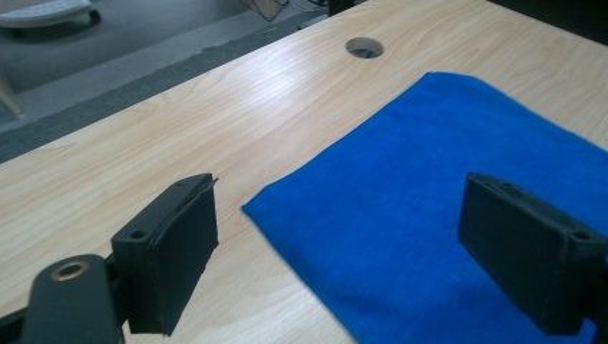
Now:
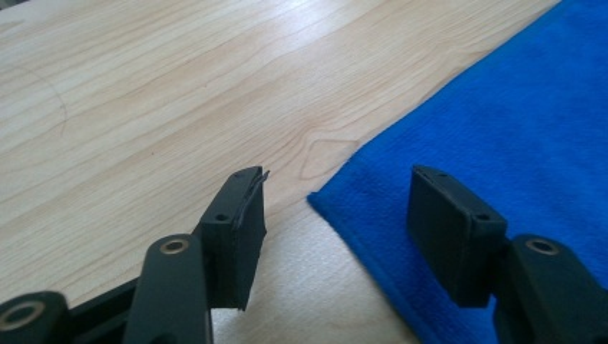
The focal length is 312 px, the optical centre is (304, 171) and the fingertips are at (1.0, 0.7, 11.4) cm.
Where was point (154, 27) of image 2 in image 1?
[158, 140]
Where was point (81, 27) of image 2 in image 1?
[112, 144]
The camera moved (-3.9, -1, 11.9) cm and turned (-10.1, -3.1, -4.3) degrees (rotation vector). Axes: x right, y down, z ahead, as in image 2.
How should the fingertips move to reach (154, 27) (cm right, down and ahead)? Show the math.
Same point in image 1: (158, 140)
Lens distortion: small
With the camera's turn undone = (158, 140) rotated by (10.1, 3.1, 4.3) degrees = (178, 74)
Disparity in y = 74 - 27 = 47 px
Pixels from centre = 74 - 171 = -97 px
Depth = (focal length · move down - pixels from centre · move ahead) / disparity = (312 · (-1) - (-97) · 11.9) / 47 = (-312 - (-1154.3)) / 47 = 842.3 / 47 = 17.9 cm
Right of the camera ≈ -8.7 cm
Down from the camera ≈ -8.3 cm
Offset = (right, down, depth) - fingertips = (-8.7, -8.3, 17.9) - (1.0, 0.7, 11.4) = (-9.7, -9.0, 6.5) cm
Between the fingers? no
